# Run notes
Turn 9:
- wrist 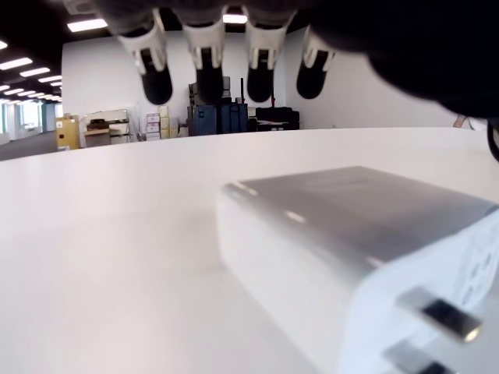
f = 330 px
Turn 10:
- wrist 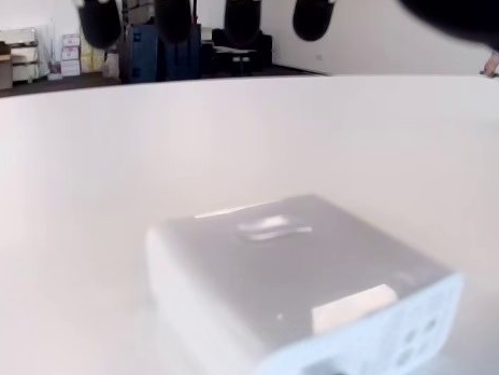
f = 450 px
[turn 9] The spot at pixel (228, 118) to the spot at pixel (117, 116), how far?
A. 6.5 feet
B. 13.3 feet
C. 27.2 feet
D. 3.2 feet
A
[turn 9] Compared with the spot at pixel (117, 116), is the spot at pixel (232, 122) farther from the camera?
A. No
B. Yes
A
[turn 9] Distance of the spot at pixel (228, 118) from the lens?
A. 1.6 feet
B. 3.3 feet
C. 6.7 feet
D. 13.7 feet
D
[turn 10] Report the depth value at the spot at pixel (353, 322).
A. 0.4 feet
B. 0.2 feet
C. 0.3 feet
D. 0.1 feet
C
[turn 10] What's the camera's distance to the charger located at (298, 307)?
0.3 feet.
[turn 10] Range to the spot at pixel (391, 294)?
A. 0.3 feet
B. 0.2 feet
A
